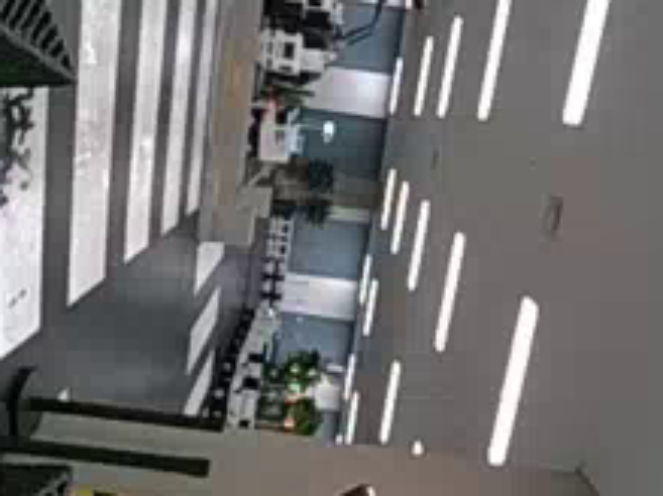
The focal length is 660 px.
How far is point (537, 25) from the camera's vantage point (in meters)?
5.210

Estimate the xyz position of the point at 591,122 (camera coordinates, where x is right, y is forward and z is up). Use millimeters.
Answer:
(1522, 3894, 734)

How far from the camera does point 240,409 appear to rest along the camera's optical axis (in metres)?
9.362

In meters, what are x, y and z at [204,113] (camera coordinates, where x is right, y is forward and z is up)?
(-1.199, 6.207, 1.263)

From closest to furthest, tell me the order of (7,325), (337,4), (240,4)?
(7,325), (240,4), (337,4)

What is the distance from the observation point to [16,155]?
2513 mm

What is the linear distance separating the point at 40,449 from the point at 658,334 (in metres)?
2.573

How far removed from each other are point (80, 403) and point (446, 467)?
1.756 meters

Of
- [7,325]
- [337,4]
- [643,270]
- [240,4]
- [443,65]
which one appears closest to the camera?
[7,325]

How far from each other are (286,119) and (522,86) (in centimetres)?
463.0

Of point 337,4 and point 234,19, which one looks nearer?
point 234,19

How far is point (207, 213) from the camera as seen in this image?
670.2 cm

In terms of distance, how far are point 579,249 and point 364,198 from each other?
10.582m

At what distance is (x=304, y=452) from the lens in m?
3.173

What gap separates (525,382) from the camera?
14.011ft

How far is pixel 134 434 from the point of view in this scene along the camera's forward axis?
3.216 m

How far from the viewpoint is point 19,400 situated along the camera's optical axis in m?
2.743

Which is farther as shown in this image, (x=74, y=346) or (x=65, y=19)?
(x=74, y=346)

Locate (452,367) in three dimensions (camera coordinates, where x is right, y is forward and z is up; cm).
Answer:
(114.4, 621.7, -114.1)

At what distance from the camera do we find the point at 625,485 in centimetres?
287.7

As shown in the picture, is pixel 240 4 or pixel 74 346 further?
pixel 240 4

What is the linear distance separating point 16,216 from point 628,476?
9.227ft

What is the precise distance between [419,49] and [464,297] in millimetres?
6619
